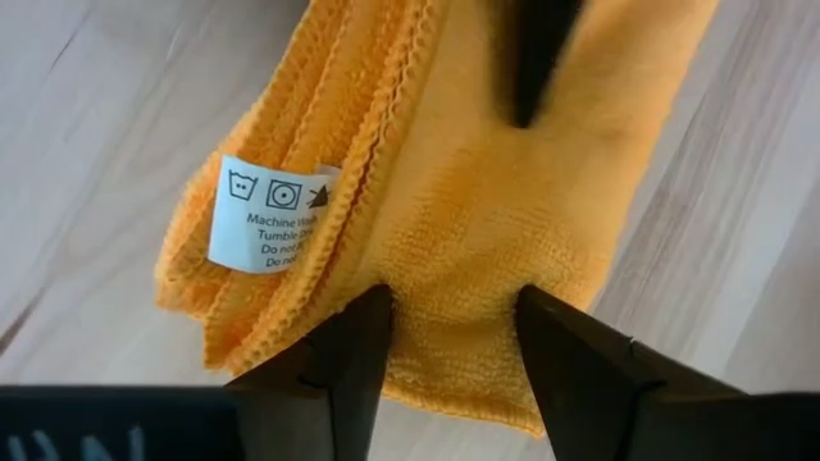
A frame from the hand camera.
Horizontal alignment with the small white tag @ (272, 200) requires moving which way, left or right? Left.
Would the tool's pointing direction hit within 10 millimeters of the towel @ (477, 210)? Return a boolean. False
